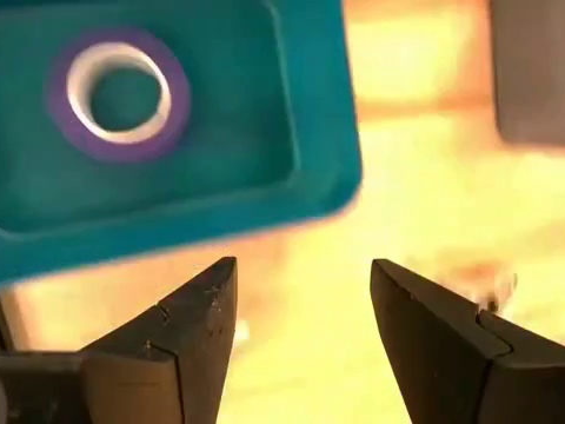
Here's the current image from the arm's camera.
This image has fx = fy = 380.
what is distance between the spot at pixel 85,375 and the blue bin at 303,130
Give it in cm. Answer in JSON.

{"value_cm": 19.3}

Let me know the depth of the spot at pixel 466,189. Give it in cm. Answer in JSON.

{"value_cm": 25.8}

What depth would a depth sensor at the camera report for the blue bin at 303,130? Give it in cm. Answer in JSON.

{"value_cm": 21.5}

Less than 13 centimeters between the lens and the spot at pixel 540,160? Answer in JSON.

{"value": false}

